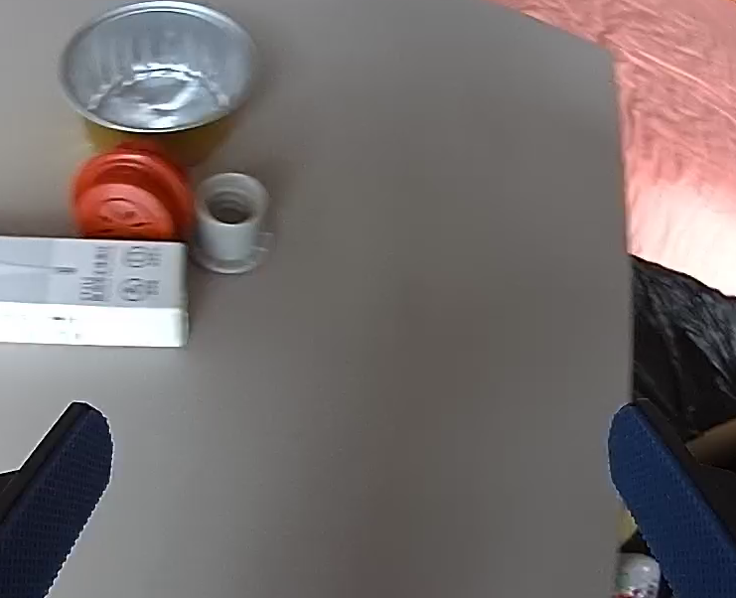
distance from the surface at (711, 370) to the small white cap at (233, 222)?
(1) 39.7 cm
(2) 57.3 cm
1
Estimate how far the orange cap at (129, 204) lies from the foil cup at (159, 79) in the physical scene.
(1) 5.1 cm
(2) 10.1 cm
(3) 1.3 cm
(4) 2.6 cm
2
Tell me the distance from the camera to the small white cap at (233, 222).
(1) 49.2 cm
(2) 22.1 cm
(3) 14.8 cm
(4) 33.0 cm
2
I'd like to know how much farther the foil cup at (159, 79) is than the grey table at (382, 415) from where the camera is.
(1) 3.1 cm
(2) 4.7 cm
2
Report the depth value at the orange cap at (129, 204).
(1) 18.8 cm
(2) 41.2 cm
(3) 3.9 cm
(4) 8.6 cm
1
The surface at (624, 461) vs the surface at (46, 226), which is nearer the lens?
(1) the surface at (46, 226)
(2) the surface at (624, 461)
2
